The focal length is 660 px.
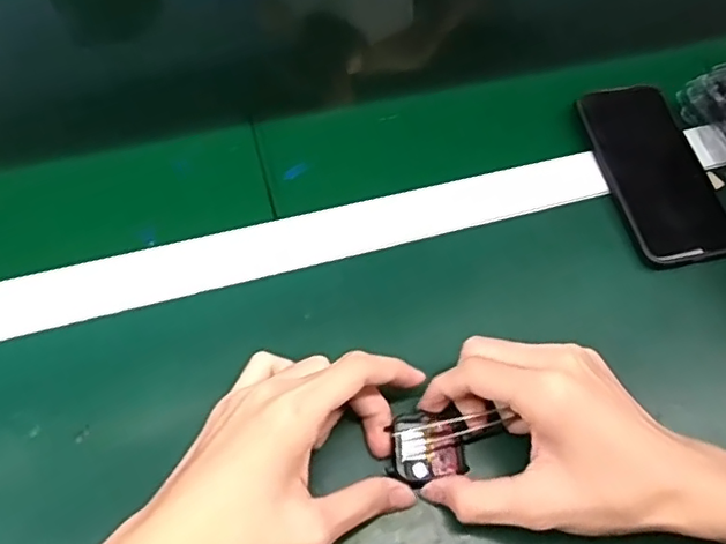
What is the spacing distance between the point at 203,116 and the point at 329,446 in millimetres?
1240

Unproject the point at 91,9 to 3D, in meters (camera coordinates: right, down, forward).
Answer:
(-0.505, -0.491, 1.229)

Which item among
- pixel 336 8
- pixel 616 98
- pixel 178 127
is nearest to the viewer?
pixel 616 98

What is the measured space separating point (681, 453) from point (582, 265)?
148 millimetres

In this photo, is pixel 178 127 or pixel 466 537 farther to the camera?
pixel 178 127

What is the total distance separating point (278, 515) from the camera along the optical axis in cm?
33.7

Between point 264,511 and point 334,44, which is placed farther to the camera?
point 334,44

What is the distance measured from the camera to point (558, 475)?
34.8cm

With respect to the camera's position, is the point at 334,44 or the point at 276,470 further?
the point at 334,44

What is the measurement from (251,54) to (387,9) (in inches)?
12.42

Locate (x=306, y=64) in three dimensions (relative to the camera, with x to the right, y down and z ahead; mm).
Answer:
(-122, -450, 1397)

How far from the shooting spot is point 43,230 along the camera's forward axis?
475mm

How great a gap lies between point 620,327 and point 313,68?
110.2 cm

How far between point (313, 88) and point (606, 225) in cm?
107.4

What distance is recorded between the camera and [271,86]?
4.716ft

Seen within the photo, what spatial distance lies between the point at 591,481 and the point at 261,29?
1.212m

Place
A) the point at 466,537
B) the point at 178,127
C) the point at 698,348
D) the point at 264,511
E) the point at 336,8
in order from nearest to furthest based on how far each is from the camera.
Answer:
the point at 264,511
the point at 466,537
the point at 698,348
the point at 336,8
the point at 178,127

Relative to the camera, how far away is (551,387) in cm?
34.2

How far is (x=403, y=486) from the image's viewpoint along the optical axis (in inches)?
14.96

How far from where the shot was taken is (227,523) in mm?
330

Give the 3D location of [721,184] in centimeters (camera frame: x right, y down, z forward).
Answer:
(28.0, -6.8, 48.9)

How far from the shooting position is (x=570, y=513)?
13.58 inches

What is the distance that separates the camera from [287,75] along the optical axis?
1.417 m
